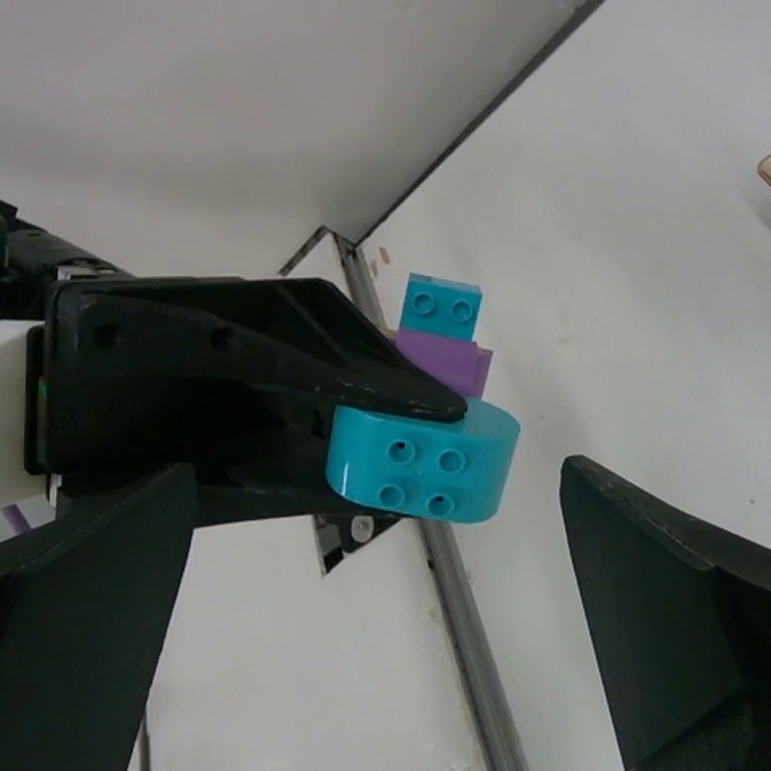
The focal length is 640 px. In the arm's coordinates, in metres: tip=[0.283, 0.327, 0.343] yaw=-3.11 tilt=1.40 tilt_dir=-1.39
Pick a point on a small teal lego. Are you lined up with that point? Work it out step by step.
Small teal lego: at (408, 466)
Where the gripper would land if lowered straight down: (758, 609)
Error right in the picture ≈ -0.027 m
Error up in the picture ≈ 0.020 m
Picture right, in the arm's axes = (cos(yaw), sin(yaw)) = (cos(-3.11), sin(-3.11)) = (-1.000, -0.032)
Picture up, in the arm's axes = (-sin(yaw), cos(yaw)) = (0.032, -1.000)
Move = error right · picture right + error up · picture up = -0.027 · (-1.000, -0.032) + 0.020 · (0.032, -1.000) = (0.028, -0.019) m
Goal = tip + move = (0.283, 0.327) + (0.028, -0.019) = (0.311, 0.308) m
Length of the move = √(0.028² + (-0.019)²) = 0.034 m
Lined up (within 0.02 m)? 0.034 ≥ 0.02, so no
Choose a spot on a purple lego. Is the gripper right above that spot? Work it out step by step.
Purple lego: at (455, 362)
Where the gripper would land if lowered straight down: (758, 609)
Error right in the picture ≈ -0.026 m
Error up in the picture ≈ 0.068 m
Picture right, in the arm's axes = (cos(yaw), sin(yaw)) = (cos(-3.11), sin(-3.11)) = (-1.000, -0.032)
Picture up, in the arm's axes = (-sin(yaw), cos(yaw)) = (0.032, -1.000)
Move = error right · picture right + error up · picture up = -0.026 · (-1.000, -0.032) + 0.068 · (0.032, -1.000) = (0.028, -0.067) m
Goal = tip + move = (0.283, 0.327) + (0.028, -0.067) = (0.311, 0.260) m
Length of the move = √(0.028² + (-0.067)²) = 0.073 m
Lined up (within 0.02 m)? 0.073 ≥ 0.02, so no
